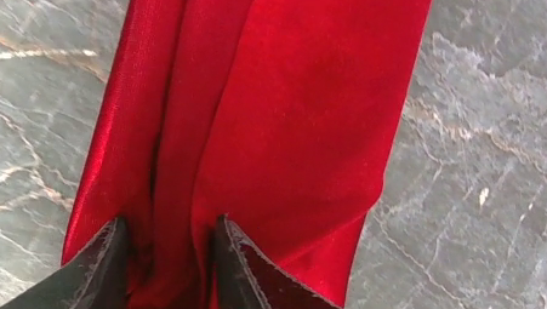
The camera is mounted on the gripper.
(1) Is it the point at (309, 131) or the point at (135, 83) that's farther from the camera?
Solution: The point at (309, 131)
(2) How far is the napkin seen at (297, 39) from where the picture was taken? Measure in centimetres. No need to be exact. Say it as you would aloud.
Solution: Fifteen centimetres
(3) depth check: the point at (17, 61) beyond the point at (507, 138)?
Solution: Nope
